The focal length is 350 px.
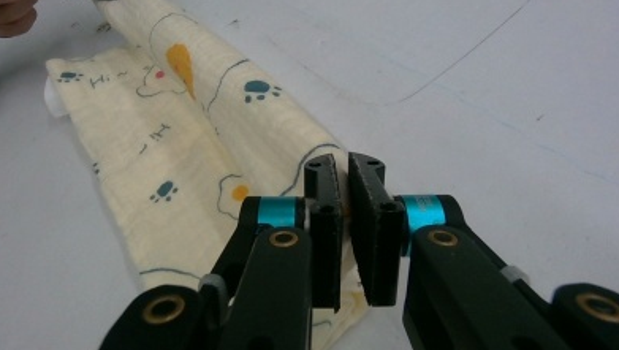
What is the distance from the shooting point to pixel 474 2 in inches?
8.56

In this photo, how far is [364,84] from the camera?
0.204 m

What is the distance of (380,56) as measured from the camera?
0.213m

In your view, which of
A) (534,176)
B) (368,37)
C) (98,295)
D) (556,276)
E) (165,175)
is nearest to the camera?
(556,276)

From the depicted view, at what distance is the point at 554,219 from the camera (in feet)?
0.453

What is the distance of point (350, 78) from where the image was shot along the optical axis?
0.209 m

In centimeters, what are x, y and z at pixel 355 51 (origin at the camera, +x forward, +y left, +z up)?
(22.1, -3.0, 8.0)

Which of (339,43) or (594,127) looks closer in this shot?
(594,127)

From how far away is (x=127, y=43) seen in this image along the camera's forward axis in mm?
304

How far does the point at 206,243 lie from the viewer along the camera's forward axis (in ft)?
0.556

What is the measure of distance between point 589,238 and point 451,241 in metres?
0.101

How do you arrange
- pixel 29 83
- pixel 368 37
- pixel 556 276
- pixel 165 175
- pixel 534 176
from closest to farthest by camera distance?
pixel 556 276 → pixel 534 176 → pixel 165 175 → pixel 368 37 → pixel 29 83

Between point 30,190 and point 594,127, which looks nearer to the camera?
point 594,127

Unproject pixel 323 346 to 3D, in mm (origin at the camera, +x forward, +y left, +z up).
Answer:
(126, -5, -62)

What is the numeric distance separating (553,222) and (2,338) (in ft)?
0.870

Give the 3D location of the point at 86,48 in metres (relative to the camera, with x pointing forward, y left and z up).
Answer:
(0.322, 0.213, 0.121)

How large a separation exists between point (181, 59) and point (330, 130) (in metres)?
0.097

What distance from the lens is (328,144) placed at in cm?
12.1

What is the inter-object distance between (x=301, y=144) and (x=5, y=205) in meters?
0.233

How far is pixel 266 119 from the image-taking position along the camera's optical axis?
14.0cm

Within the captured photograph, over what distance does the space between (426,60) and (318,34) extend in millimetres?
80

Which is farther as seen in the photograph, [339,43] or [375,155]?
[339,43]

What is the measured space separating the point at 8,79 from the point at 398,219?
414 millimetres
